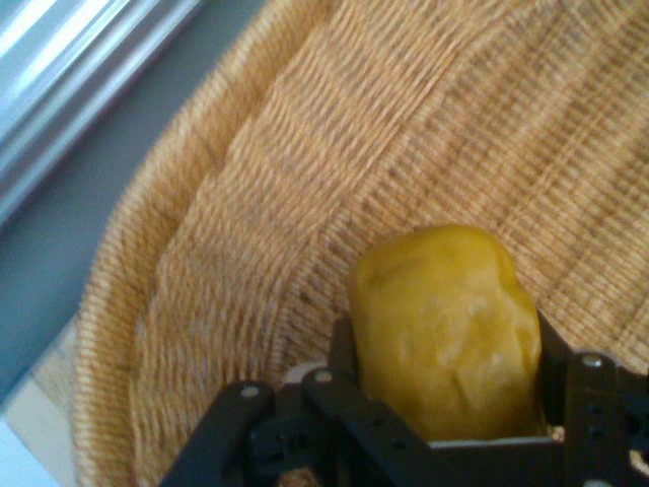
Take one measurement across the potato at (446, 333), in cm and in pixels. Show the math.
Physical span ~ 4.7 cm
Edge pixels: (354, 340), (540, 326)
Span in pixels = sqrt((540 - 354)**2 + (340 - 326)**2) = 187 px
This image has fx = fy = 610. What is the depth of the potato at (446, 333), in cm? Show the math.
Distance from the camera = focal length * physical span / span in pixels = 610 * 4.7 / 187 = 15.3 cm
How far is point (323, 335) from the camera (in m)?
0.241
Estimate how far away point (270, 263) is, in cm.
24.3
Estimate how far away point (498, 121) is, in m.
0.251
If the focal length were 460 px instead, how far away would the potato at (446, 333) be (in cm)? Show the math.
Distance from the camera = focal length * physical span / span in pixels = 460 * 4.7 / 187 = 11.6 cm
